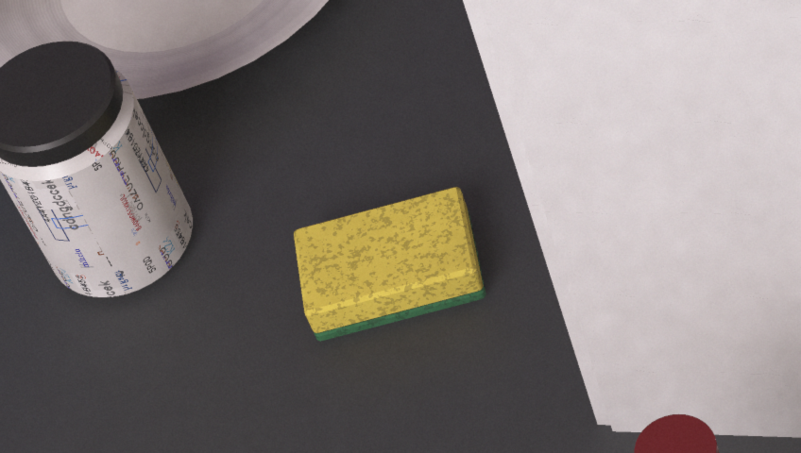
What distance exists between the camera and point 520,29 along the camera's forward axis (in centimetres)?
89.7

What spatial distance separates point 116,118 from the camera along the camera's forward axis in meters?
1.17

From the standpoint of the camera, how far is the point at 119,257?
1.21 metres

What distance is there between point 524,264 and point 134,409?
0.21 meters

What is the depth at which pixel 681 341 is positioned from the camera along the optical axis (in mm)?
1041

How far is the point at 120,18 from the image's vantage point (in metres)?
1.36

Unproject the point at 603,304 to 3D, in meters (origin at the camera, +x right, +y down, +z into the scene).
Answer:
(0.088, 0.034, 1.030)

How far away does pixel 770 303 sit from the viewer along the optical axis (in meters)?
1.01

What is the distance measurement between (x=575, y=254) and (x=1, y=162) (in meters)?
0.32

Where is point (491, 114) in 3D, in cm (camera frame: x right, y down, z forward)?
(4.8, -5.9, 125.4)

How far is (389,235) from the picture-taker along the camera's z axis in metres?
1.19

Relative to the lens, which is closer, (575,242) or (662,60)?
(662,60)

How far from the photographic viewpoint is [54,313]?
1241 mm

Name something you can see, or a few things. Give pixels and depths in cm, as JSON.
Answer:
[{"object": "jar", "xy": [88, 171], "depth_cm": 115.9}]

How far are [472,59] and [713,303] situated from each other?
1.018 ft

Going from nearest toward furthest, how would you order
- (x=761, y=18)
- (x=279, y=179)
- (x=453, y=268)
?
(x=761, y=18) → (x=453, y=268) → (x=279, y=179)

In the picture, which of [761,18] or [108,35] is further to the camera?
[108,35]

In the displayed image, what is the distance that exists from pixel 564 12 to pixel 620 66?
0.04 meters
